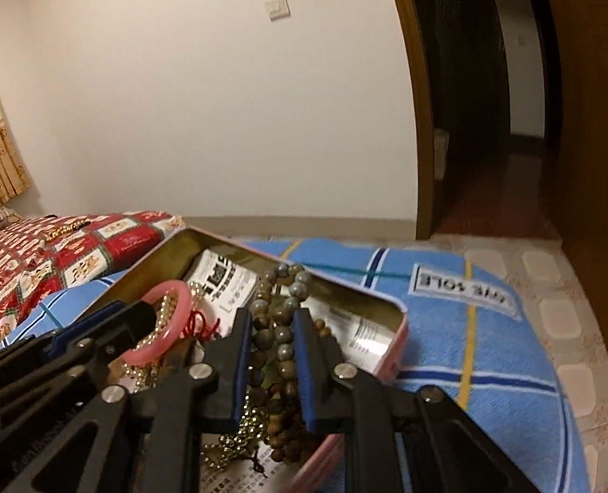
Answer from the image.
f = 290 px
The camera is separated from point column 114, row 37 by 38.3 inches.
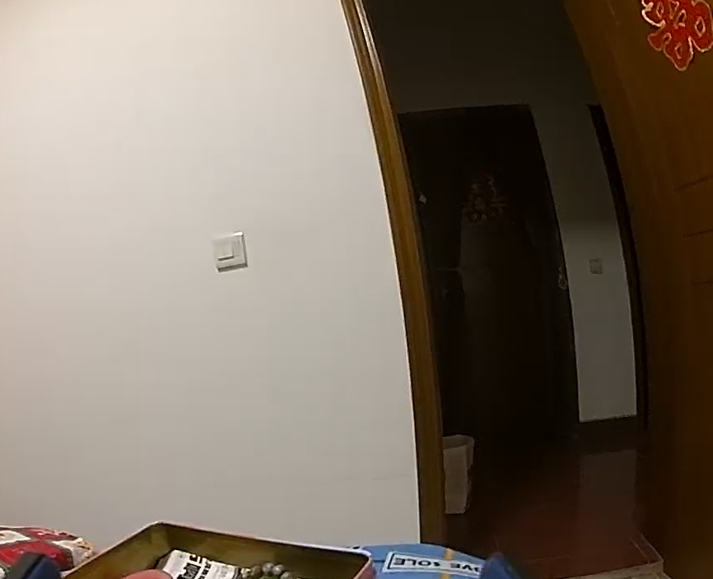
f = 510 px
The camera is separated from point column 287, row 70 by 55.2 inches.
